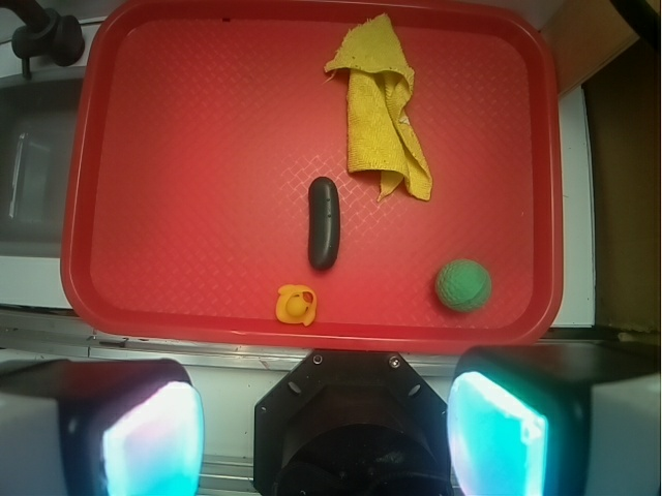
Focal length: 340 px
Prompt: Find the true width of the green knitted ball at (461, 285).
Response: 4.0 cm

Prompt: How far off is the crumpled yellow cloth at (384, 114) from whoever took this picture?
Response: 27.0 cm

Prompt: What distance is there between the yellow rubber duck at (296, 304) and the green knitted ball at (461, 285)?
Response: 12.4 cm

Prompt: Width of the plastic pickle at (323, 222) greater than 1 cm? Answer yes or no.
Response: Yes

